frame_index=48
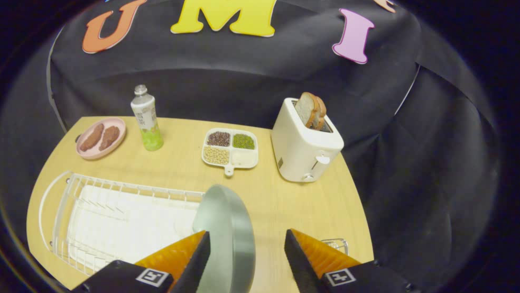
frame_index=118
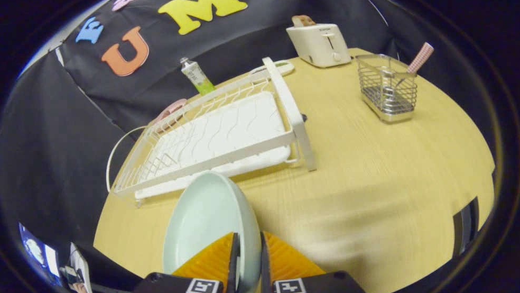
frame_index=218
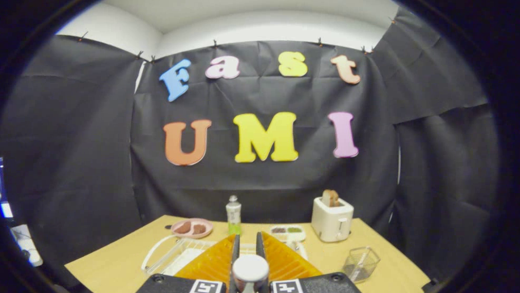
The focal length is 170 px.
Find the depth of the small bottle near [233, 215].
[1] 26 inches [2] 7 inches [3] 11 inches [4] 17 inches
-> 1
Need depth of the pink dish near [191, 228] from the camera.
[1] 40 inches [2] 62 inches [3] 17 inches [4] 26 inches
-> 4
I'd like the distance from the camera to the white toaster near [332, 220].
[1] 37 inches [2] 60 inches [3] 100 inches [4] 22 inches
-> 4
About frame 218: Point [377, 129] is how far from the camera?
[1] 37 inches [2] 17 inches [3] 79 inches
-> 1
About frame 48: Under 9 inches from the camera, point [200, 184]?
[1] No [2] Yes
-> 1
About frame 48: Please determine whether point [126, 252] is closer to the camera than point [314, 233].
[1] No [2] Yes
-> 2
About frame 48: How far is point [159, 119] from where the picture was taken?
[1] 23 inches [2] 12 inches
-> 1
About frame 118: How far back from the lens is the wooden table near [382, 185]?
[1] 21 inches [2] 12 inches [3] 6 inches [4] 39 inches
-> 3
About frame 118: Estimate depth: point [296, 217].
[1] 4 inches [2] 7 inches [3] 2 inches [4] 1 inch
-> 2
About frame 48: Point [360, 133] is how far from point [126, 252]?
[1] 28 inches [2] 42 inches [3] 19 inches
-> 2
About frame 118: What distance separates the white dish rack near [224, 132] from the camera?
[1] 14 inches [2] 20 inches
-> 1
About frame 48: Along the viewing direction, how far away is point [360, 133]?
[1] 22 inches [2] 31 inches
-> 2
